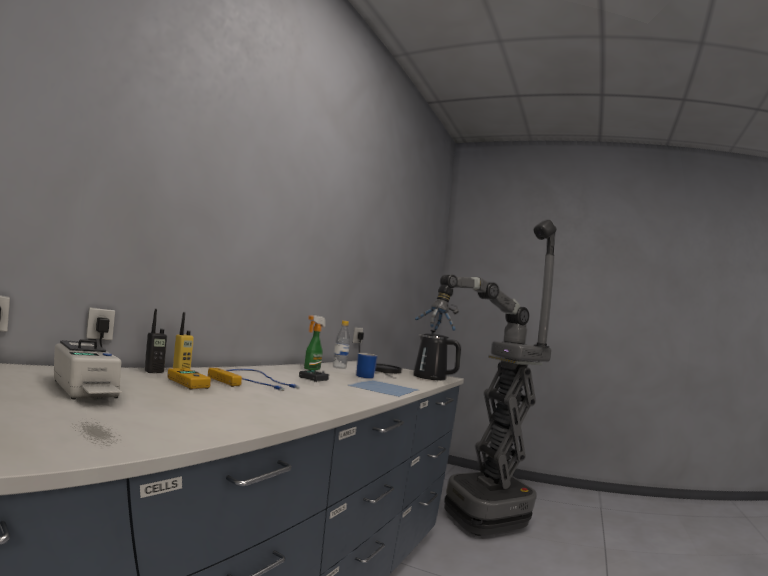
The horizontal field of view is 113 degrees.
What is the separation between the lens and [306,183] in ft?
5.362

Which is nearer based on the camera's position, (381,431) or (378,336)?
(381,431)

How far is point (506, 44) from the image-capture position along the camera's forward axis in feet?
6.254

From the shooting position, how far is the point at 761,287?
201.2 cm

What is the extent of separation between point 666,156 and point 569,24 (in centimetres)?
161.0

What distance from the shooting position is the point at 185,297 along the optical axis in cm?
114.5

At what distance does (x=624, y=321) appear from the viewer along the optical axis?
2.543m

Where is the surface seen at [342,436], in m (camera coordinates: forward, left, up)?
(0.939, 0.105, -0.376)

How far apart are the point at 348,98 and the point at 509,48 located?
1034 millimetres

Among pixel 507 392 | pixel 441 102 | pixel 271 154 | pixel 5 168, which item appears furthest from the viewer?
pixel 441 102

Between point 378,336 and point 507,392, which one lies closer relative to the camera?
point 507,392

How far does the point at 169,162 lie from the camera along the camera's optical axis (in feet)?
3.393

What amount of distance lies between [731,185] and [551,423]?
2.452 metres

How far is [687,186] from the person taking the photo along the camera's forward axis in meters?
2.382

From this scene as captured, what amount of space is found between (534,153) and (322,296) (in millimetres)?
2299

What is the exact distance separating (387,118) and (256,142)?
1112 mm

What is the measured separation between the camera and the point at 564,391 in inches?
105.77

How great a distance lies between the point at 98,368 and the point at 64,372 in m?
0.083

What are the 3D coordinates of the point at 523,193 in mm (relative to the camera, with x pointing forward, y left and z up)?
(3026, -1152, 781)

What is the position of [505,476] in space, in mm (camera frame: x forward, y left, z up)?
(1944, -680, -1056)

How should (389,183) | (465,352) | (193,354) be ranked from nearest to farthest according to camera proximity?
(193,354) → (389,183) → (465,352)

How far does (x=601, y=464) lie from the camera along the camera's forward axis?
96.73 inches

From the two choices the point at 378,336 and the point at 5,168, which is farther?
the point at 378,336
